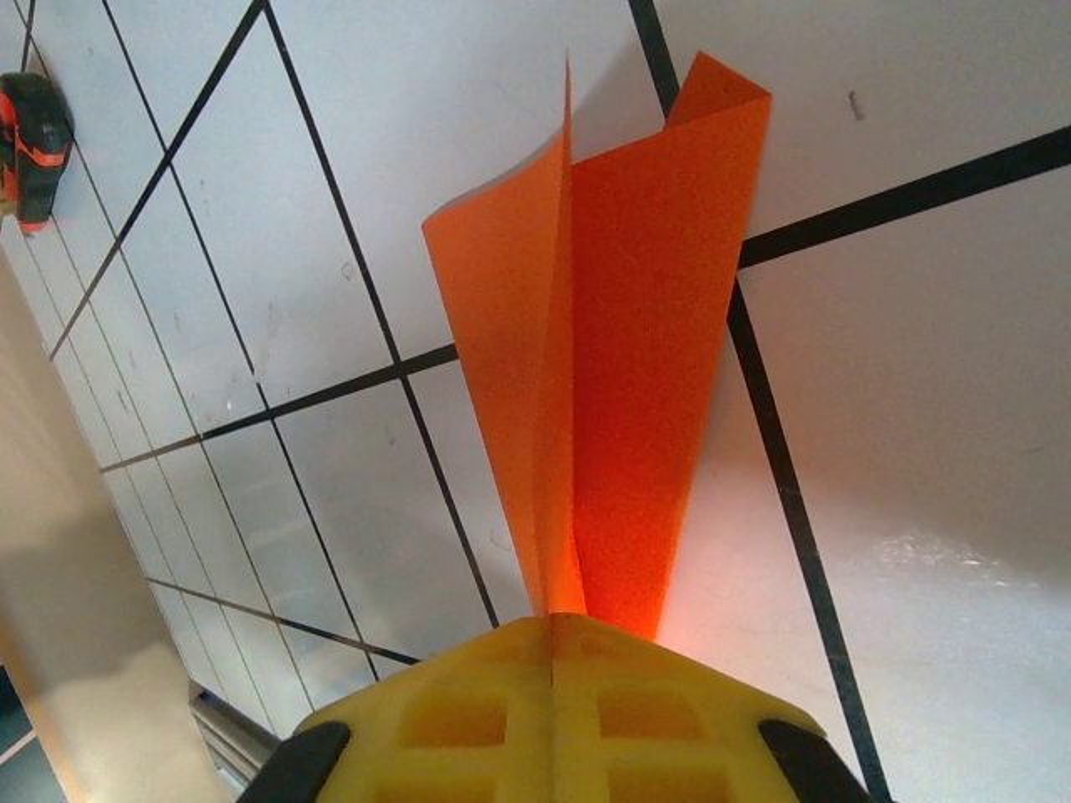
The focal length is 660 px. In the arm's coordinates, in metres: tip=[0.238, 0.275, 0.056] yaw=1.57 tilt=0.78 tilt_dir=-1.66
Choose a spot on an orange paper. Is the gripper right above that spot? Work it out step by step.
Orange paper: at (586, 275)
Spot straight below the gripper: (716, 524)
Offset right in the picture ≈ -0.026 m
Offset up in the picture ≈ 0.044 m
Picture right, in the arm's axes = (cos(yaw), sin(yaw)) = (cos(1.57), sin(1.57)) = (0.001, 1.000)
Picture up, in the arm's axes = (-sin(yaw), cos(yaw)) = (-1.000, 0.001)
Move = offset right × picture right + offset up × picture up = -0.026 × (0.001, 1.000) + 0.044 × (-1.000, 0.001) = (-0.044, -0.026) m
New position = tip + move = (0.238, 0.275) + (-0.044, -0.026) = (0.194, 0.249) m
Distance to move = √((-0.044)² + (-0.026)²) = 0.051 m
Lined up (within 0.02 m)? 0.051 ≥ 0.02, so no
